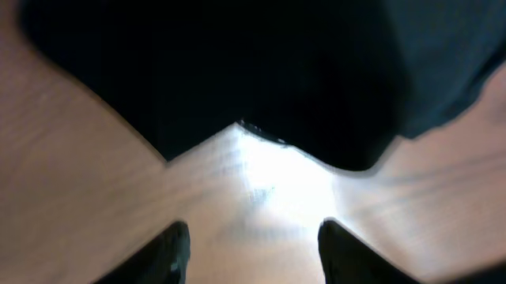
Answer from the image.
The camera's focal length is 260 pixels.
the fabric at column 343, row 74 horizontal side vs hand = Right.
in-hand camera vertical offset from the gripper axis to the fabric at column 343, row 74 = Up 46 millimeters.
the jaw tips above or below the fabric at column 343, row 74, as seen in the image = Below.
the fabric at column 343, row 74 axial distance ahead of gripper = 63 millimeters.
